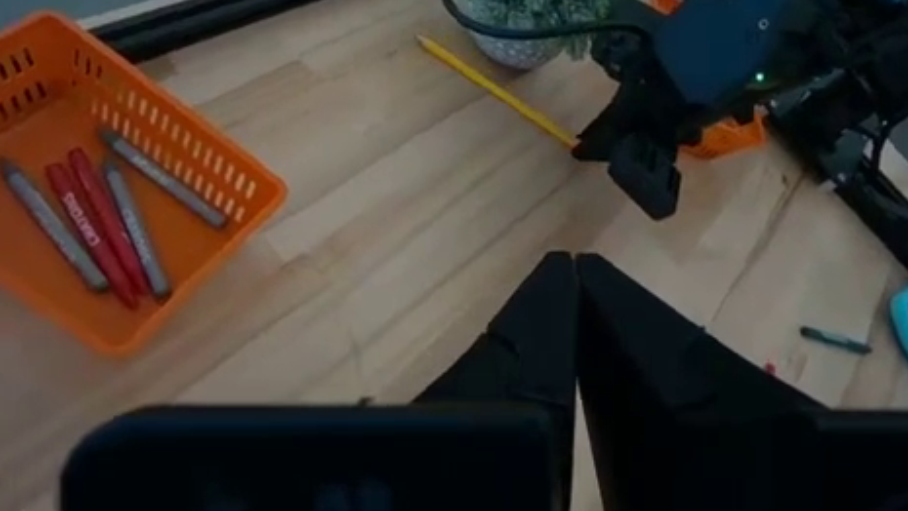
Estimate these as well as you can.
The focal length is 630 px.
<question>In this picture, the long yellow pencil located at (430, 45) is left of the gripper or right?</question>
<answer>Left</answer>
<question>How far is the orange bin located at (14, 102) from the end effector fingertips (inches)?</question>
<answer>About 13.9 in</answer>
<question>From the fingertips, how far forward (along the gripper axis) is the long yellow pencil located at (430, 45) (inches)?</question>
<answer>About 16.4 in</answer>
